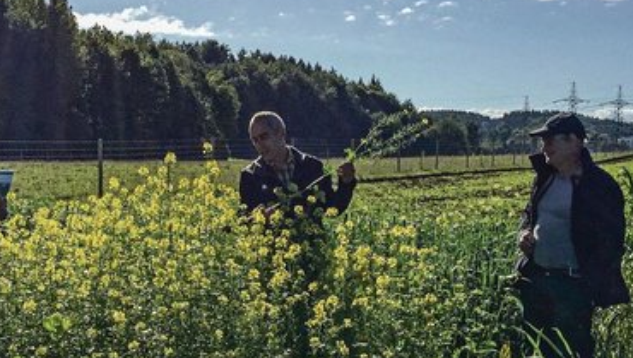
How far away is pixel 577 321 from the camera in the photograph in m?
4.73

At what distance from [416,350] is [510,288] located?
0.91 m

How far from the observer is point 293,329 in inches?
173

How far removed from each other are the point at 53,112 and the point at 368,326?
54064 mm

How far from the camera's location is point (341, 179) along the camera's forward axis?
5.15m

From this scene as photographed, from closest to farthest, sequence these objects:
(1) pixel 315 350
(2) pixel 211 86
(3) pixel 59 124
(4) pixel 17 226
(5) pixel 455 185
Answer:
(1) pixel 315 350, (4) pixel 17 226, (5) pixel 455 185, (3) pixel 59 124, (2) pixel 211 86

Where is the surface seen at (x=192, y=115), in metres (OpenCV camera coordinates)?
(-9.00, -4.58, 66.31)

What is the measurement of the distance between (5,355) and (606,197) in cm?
308

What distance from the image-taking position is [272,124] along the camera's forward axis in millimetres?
5233

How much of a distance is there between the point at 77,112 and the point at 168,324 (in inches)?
2160

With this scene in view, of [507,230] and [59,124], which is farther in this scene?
[59,124]

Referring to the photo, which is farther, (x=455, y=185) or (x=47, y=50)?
(x=47, y=50)

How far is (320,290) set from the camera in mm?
4888

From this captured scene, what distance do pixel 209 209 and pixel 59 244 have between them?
2.85 feet

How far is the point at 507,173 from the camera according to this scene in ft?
123

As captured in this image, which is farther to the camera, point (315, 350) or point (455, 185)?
point (455, 185)

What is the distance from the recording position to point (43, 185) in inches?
916

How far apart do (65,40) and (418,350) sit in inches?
2227

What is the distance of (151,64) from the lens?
63170 mm

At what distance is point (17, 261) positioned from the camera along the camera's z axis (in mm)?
5078

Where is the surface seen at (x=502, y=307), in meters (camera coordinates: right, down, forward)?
(1.06, 0.73, 5.16)

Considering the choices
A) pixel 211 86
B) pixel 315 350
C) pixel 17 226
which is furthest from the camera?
pixel 211 86

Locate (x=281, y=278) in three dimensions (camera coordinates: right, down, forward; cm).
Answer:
(-17, 48, 435)
